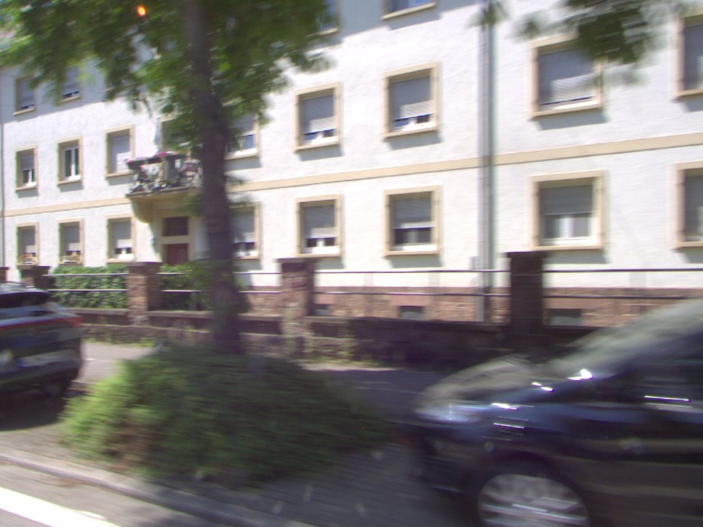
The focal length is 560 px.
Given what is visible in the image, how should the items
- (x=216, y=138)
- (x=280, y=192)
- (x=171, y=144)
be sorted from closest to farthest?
(x=216, y=138), (x=171, y=144), (x=280, y=192)

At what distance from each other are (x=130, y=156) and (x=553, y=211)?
1398 cm

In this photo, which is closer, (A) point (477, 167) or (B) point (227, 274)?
(B) point (227, 274)

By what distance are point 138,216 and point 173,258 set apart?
1809 millimetres

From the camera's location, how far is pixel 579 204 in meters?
13.3

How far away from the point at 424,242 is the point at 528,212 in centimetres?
263

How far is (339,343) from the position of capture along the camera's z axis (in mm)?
8822

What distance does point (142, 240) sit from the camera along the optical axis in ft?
61.4

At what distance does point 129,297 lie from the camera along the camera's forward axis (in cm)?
1080

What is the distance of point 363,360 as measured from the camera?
8.62m

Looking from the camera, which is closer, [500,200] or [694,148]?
[694,148]

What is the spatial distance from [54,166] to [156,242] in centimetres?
628

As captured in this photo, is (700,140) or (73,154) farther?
(73,154)

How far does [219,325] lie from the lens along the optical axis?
16.5 ft

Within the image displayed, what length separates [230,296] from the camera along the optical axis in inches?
204

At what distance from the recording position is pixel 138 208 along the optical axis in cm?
1787

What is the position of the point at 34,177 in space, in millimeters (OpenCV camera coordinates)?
(-13475, -3525, 22279)

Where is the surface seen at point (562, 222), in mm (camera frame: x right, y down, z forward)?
(4765, -884, 13524)

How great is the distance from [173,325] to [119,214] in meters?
10.6

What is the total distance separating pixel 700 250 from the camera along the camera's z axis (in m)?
12.3

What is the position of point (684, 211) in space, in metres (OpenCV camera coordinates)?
(6.80, -1.03, 12.50)

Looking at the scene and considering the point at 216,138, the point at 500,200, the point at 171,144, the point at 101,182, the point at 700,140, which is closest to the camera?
the point at 216,138

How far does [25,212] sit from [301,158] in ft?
42.9
